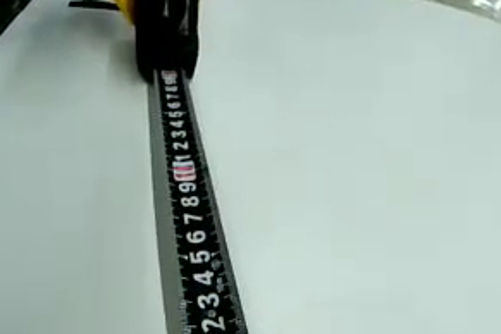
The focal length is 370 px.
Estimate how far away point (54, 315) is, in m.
0.13
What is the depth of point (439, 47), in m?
0.41
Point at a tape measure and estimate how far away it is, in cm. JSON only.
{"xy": [195, 265], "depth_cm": 14.7}
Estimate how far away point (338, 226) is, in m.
0.18
